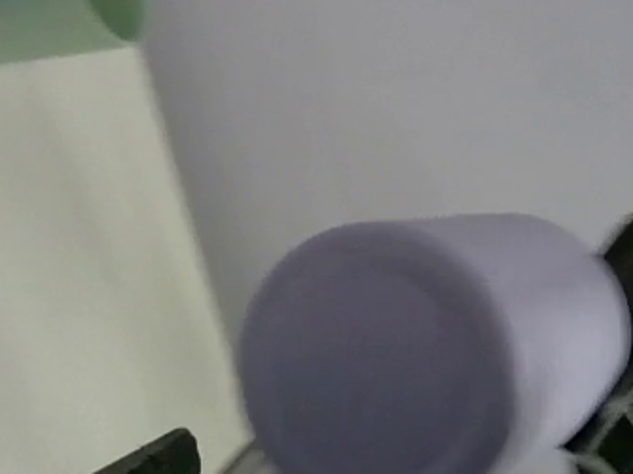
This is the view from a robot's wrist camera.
(1) For the green cup at pixel (76, 0) to be deleted by the crop, which half of the frame should be trimmed off, left or right?
Solution: Left.
(2) If you push the green cup at pixel (76, 0) sideways from its left side, as seen from the camera, does it move toward the gripper or away from the gripper?
Solution: Toward the gripper.
